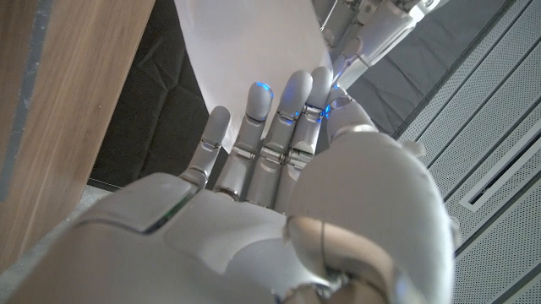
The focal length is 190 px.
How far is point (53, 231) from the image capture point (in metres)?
0.491

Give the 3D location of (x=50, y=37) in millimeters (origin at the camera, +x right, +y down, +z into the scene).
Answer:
(-295, -148, 249)

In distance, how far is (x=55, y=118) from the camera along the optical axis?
32.1 cm

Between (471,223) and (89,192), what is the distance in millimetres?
1640

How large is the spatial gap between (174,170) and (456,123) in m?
1.597

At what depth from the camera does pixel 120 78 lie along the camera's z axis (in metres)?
0.454

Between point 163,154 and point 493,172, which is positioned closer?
point 163,154

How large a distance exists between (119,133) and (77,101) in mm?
217

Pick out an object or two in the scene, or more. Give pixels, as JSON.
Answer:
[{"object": "package", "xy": [245, 51]}]

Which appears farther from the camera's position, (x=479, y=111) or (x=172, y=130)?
(x=479, y=111)

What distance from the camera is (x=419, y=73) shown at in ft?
2.094

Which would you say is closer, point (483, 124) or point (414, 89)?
point (414, 89)

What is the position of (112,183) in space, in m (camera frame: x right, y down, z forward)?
(-0.521, 0.075, 0.608)

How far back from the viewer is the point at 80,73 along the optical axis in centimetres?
32.6

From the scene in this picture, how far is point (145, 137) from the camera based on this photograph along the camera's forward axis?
0.569 meters

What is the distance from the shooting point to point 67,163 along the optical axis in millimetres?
415

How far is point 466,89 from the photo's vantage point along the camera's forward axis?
121.2 cm

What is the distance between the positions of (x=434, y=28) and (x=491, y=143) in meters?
0.843
